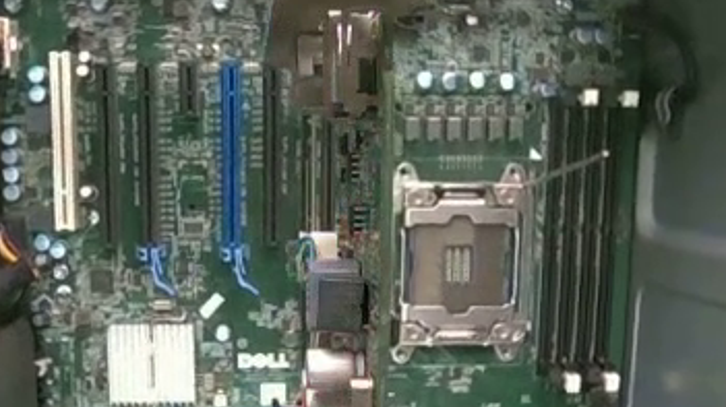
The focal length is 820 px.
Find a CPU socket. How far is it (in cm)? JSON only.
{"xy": [464, 284], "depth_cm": 41.8}
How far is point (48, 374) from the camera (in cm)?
42.0
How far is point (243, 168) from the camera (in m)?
0.407
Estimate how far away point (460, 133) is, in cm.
40.6
